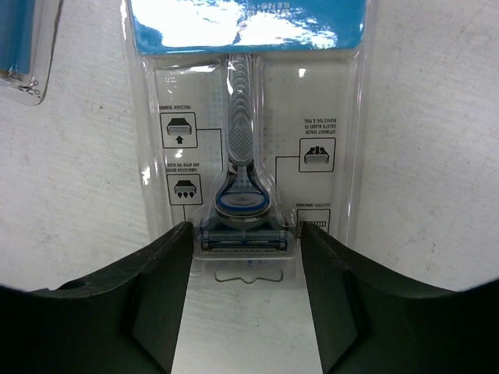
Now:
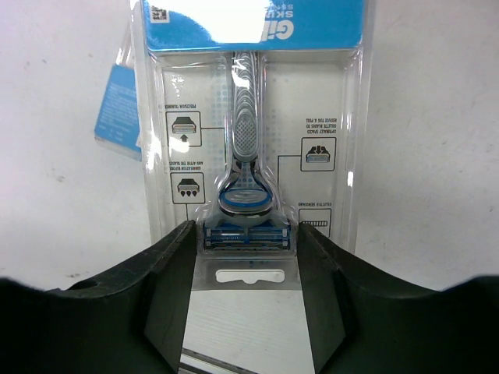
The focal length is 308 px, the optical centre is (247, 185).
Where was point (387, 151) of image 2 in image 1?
[477, 68]
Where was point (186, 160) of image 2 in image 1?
moved
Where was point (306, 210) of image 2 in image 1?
moved
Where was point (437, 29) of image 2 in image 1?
out of view
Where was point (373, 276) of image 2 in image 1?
on the gripper
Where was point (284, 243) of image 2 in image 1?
moved
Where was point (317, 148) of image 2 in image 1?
moved
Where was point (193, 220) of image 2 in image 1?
moved
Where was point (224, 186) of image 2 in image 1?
moved
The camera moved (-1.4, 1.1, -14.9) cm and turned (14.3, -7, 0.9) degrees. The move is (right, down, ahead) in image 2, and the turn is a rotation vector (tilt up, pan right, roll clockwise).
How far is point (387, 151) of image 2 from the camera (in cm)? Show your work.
In image 1: (477, 68)
Lens distortion: small
With the camera's turn undone = (477, 68) rotated by (-14.3, 7, -0.9) degrees = (522, 139)
Disparity in x = 522 - 387 = 135 px
Pixels from centre = 522 - 247 = 275 px
Depth = (focal length × move right - pixels from centre × move ahead) / disparity = (308 × (-1.4) - 275 × (-14.9)) / 135 = (-431.2 - (-4097.5)) / 135 = 3666.3 / 135 = 27.2 cm
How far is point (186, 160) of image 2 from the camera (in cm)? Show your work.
In image 1: it moved, so can't triangulate
Estimated depth ≈ 14.1 cm
